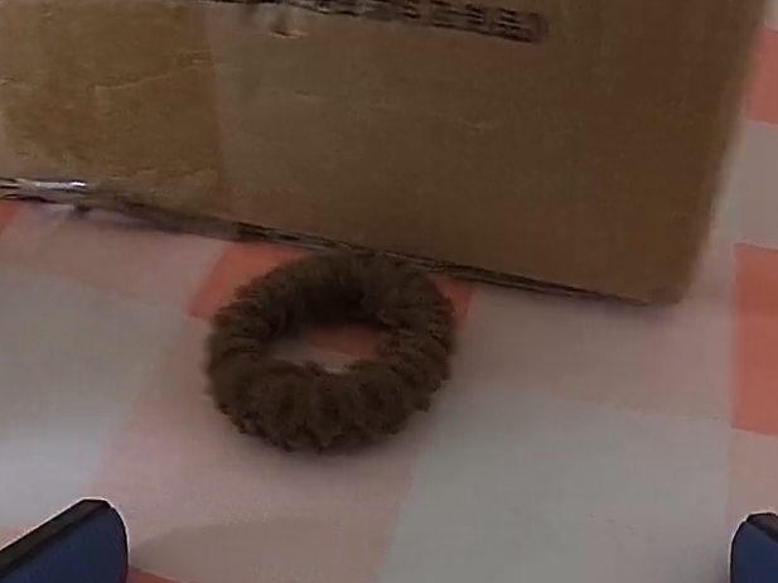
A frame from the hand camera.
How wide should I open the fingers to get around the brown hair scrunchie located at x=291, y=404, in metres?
I'd put it at 0.044 metres.
